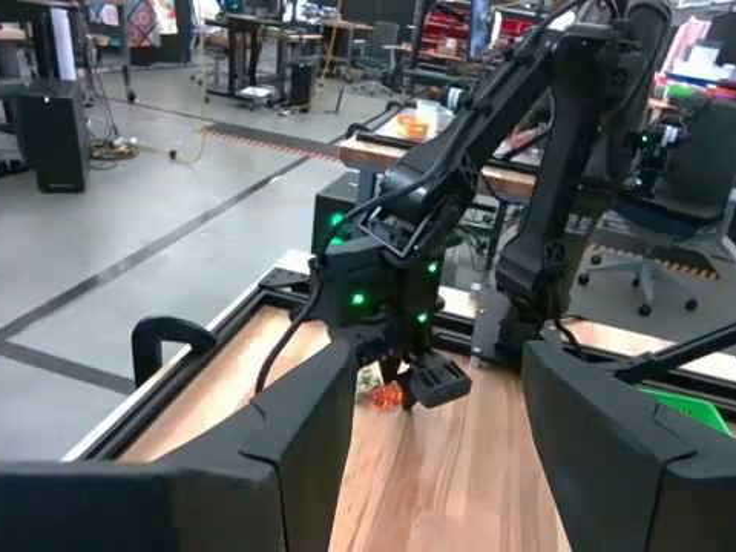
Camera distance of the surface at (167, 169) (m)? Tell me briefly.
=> Maybe 3.71 metres.
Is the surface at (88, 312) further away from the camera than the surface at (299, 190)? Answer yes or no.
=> No
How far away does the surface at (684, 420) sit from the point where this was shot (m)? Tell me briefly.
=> It's roughly 0.07 metres from the lens.
